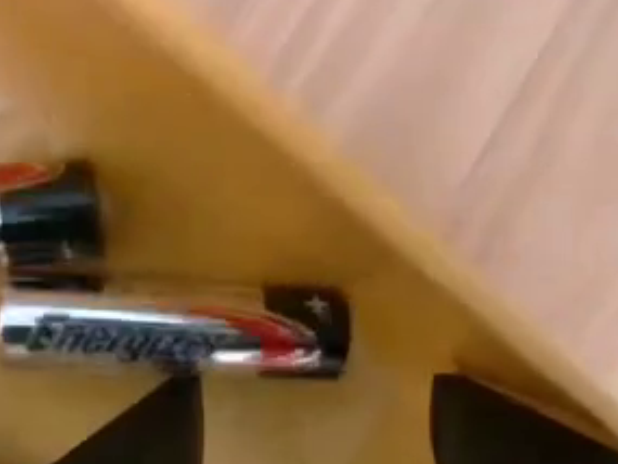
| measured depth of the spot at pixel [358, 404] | 11.9 cm. |
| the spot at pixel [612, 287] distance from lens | 12.9 cm. |
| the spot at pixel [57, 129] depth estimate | 10.1 cm. |
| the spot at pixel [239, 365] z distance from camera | 10.5 cm. |
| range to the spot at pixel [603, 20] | 12.0 cm. |
